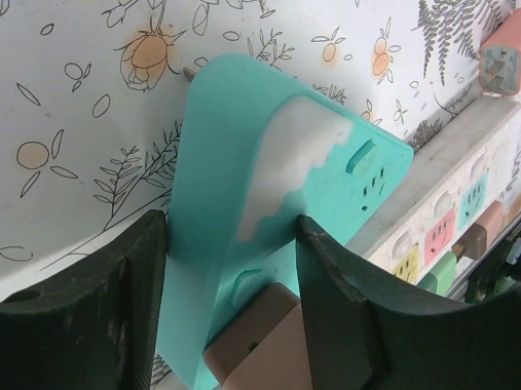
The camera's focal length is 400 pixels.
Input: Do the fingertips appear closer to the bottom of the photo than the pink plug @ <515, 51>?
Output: Yes.
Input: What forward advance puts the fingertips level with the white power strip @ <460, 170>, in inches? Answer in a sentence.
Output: In the gripper's forward direction, the gap from the tips to the white power strip @ <460, 170> measures 3.2 inches.
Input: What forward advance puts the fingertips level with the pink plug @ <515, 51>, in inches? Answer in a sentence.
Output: In the gripper's forward direction, the gap from the tips to the pink plug @ <515, 51> measures 5.6 inches.
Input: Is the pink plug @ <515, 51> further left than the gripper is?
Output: No
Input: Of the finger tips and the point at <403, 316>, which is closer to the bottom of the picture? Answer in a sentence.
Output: The point at <403, 316> is closer to the bottom edge than the finger tips.
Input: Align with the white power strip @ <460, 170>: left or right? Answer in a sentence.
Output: For alignment with the white power strip @ <460, 170>, the direction of travel is right.
